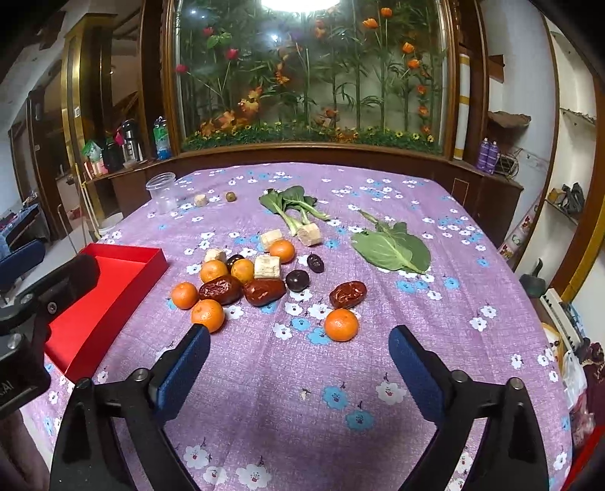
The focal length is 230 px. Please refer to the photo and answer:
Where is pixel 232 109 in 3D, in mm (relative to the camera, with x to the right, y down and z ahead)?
(-414, -939, 1179)

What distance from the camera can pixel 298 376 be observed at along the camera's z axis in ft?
0.627

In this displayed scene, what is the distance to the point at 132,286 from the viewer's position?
0.247m

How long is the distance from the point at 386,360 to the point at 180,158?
5.265 feet

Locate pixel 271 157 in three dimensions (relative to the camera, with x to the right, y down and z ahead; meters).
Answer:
(-0.164, -0.619, 1.293)

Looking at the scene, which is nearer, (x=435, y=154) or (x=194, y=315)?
(x=194, y=315)

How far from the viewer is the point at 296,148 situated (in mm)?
1249

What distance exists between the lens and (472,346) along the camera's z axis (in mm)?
193

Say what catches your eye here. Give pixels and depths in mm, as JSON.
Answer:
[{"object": "date", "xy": [348, 294], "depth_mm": 244}]

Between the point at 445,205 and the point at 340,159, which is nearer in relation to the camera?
the point at 445,205

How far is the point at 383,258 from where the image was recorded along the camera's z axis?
316 mm

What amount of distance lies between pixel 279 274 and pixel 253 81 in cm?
136.8

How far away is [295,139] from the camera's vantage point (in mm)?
1281

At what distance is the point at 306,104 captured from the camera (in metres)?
1.158

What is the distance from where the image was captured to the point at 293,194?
474 mm

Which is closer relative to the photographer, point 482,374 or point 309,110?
point 482,374

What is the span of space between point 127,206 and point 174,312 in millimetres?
1744

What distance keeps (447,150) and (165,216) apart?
151.2 cm
